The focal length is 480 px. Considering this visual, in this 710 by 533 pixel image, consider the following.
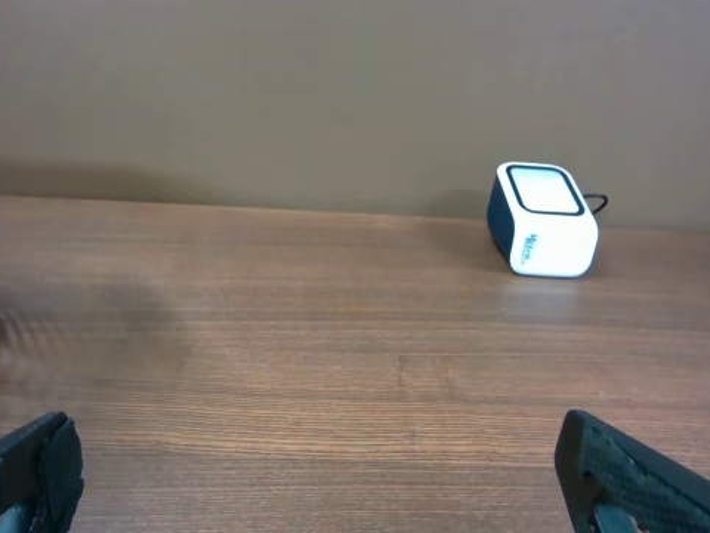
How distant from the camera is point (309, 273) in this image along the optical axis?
48.5 centimetres

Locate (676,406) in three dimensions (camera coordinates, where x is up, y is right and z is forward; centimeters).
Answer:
(-10.5, 24.0, 37.4)

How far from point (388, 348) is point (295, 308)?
9.2 cm

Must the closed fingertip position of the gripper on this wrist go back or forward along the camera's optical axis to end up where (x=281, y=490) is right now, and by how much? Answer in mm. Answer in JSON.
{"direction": "forward", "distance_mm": 177}

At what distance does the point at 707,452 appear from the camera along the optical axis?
0.338m

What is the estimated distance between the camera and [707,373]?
412mm

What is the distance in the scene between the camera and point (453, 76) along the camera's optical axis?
22.18 inches

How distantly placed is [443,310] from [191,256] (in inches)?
10.13

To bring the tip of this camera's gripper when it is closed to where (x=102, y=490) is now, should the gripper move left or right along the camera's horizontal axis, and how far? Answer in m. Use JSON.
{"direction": "left", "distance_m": 0.133}

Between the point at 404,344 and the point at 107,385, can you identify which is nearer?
the point at 107,385

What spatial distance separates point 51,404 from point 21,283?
0.168 m

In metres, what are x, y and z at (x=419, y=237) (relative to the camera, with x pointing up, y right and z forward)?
(0.034, 0.075, 0.578)

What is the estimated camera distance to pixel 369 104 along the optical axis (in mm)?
573

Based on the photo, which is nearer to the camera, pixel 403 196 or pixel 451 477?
pixel 451 477

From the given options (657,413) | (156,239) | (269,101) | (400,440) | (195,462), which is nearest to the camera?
(195,462)

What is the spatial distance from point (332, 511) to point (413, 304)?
0.224 m

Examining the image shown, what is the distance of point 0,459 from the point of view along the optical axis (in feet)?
0.230

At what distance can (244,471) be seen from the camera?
27.9 cm

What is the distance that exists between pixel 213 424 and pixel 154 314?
0.443 ft

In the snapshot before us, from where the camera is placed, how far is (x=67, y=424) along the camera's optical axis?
90 millimetres

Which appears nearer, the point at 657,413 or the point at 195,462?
the point at 195,462

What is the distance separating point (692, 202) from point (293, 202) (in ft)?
1.746

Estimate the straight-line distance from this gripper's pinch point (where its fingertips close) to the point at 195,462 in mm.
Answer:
222

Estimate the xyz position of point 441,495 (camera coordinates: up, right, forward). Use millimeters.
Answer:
(-134, 50, 283)

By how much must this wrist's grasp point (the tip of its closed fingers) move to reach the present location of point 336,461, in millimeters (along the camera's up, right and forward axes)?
(-86, -4, 200)

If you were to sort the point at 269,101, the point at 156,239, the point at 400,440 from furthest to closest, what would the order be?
the point at 269,101 > the point at 156,239 > the point at 400,440

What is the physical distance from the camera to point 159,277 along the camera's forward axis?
447mm
